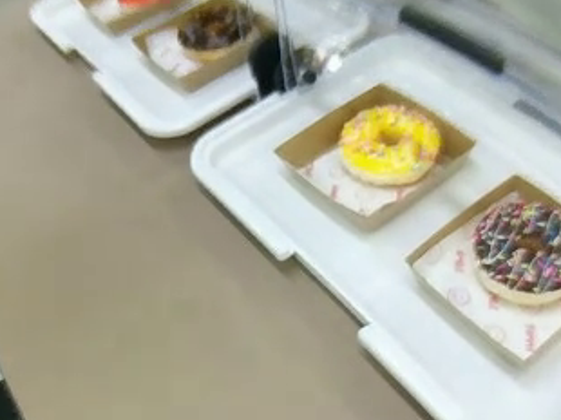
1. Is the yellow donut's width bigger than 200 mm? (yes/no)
no
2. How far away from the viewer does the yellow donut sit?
590 mm
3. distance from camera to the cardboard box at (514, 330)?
479 mm
